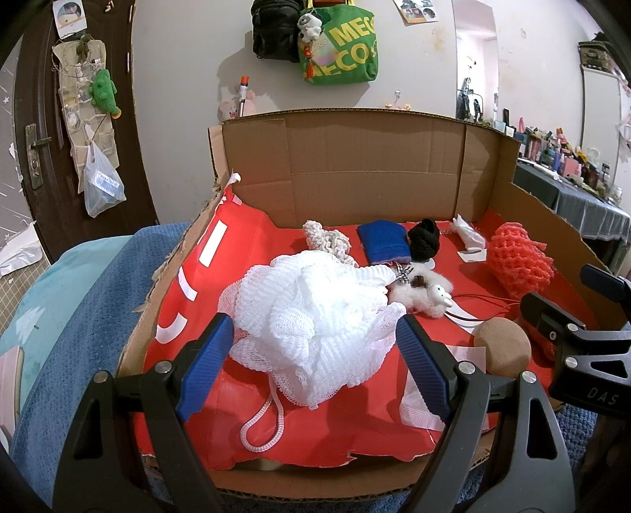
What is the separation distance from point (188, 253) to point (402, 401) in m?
0.16

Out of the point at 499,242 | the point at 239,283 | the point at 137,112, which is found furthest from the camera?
the point at 137,112

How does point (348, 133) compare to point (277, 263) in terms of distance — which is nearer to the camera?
point (277, 263)

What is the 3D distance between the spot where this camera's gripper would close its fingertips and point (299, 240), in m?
0.15

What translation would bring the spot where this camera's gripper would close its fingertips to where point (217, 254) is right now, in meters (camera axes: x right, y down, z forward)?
(-0.080, -0.033, 0.063)

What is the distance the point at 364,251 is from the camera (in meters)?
0.24

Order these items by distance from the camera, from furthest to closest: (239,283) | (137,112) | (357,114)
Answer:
1. (137,112)
2. (357,114)
3. (239,283)

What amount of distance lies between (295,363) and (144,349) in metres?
0.07

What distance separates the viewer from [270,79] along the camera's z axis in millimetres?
907

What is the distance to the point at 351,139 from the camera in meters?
0.24

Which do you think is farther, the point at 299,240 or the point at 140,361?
the point at 299,240

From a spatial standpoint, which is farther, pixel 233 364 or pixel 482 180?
pixel 482 180

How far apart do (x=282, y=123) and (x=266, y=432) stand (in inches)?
10.13

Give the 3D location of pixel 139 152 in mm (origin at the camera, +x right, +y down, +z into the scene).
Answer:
(-1010, -574, 1060)

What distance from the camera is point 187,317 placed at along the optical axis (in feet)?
0.46

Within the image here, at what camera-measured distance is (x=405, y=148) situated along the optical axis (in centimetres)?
24.1

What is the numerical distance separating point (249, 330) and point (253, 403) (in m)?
0.05

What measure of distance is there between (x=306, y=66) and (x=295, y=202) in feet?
2.75

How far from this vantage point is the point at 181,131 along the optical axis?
1.04 meters

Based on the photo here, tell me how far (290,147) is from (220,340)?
0.677 feet

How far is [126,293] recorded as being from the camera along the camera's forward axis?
19.9 cm

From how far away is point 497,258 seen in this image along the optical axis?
7.01 inches

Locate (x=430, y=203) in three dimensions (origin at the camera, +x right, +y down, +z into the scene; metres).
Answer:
(0.149, -0.061, 0.279)

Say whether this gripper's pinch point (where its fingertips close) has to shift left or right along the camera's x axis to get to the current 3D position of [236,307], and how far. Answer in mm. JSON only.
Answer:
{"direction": "left", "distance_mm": 37}

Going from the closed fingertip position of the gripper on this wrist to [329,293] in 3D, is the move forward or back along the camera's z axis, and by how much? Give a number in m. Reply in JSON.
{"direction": "back", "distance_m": 0.022}

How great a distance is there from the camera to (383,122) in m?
0.23

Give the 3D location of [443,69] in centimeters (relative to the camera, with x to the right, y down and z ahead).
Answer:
(64.3, -89.9, 81.3)
